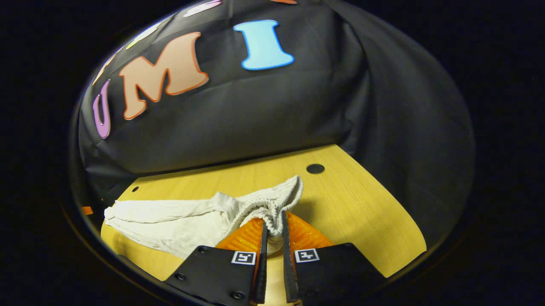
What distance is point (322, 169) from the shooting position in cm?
40.3

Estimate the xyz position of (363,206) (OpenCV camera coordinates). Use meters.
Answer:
(0.207, 0.131, 0.244)

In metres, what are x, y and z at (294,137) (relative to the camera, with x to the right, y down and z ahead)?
(0.074, -0.074, 0.470)

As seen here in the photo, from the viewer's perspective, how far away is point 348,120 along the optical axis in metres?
0.455

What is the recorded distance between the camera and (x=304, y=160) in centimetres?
46.8

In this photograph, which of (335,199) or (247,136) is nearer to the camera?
(335,199)

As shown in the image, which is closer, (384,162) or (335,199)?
(335,199)

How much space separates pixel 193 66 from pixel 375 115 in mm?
686

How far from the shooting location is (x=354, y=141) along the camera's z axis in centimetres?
49.9

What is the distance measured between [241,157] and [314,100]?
1.115ft

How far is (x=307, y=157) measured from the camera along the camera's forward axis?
0.482 metres

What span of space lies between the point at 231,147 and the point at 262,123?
0.143 metres

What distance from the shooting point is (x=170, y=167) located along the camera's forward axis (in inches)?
18.88

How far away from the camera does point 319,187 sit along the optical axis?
0.337 m

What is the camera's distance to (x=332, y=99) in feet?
1.318

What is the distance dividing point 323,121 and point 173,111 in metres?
0.525

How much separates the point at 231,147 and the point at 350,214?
1.371 feet

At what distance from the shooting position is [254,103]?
1.235ft

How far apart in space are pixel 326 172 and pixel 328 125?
0.197 meters

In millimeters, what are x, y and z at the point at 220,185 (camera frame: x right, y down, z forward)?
(-175, 108, 418)
